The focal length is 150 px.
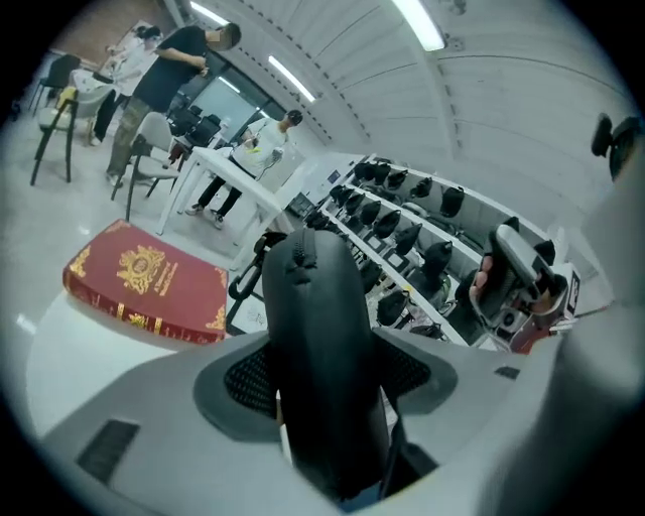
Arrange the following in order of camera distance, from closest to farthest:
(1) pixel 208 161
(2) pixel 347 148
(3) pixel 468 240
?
1. (1) pixel 208 161
2. (3) pixel 468 240
3. (2) pixel 347 148

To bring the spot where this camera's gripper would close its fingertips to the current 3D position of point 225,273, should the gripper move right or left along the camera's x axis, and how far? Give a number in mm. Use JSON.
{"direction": "left", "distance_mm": 241}

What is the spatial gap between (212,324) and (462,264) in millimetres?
1319

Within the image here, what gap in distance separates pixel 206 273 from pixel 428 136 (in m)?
2.82

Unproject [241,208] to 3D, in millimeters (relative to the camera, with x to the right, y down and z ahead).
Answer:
(-1669, -952, 2698)

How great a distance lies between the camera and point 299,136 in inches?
140.94

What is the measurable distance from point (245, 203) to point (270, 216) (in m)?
2.49

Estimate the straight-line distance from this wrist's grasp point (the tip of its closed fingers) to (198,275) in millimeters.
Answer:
297

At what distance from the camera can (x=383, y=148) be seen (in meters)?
2.54

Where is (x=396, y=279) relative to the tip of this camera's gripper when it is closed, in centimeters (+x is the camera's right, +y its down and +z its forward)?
(45.2, 10.0, 82.9)

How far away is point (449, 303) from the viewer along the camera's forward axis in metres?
0.82

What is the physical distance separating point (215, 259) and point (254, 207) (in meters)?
2.56

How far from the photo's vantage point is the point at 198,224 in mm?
1366

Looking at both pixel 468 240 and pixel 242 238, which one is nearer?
pixel 468 240

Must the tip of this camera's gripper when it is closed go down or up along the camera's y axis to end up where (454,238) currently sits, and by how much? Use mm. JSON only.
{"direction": "up", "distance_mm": 168}

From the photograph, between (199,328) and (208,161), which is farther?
(208,161)

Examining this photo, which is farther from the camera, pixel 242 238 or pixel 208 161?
pixel 242 238

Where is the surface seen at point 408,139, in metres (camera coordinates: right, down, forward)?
(1.368, -1.946, 1.979)

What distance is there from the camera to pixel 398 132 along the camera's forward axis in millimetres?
1999

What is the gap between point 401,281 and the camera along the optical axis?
36.20 inches

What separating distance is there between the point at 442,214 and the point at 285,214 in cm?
396.0

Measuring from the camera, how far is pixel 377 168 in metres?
1.39

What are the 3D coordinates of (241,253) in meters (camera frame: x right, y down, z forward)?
(-0.780, -0.027, 1.293)

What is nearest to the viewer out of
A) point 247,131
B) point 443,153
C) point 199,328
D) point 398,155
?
point 199,328

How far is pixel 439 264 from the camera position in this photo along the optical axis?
761 mm

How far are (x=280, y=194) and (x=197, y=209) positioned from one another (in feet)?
9.85

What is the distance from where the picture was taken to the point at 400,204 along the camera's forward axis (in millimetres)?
1421
